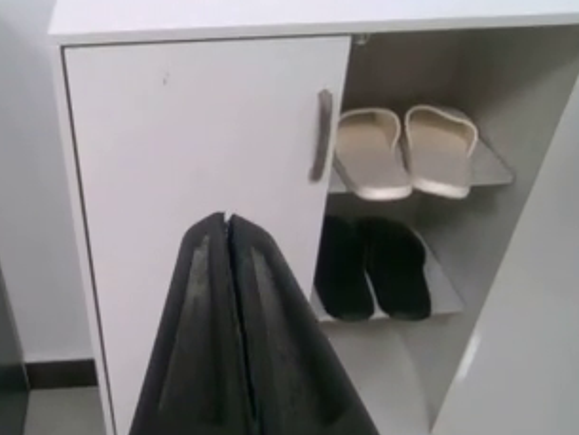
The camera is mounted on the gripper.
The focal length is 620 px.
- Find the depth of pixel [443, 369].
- I'd estimate 882 millimeters.
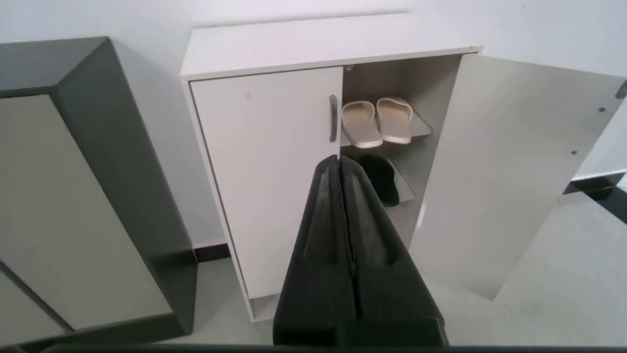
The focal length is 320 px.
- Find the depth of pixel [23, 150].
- I'd estimate 476 millimeters.
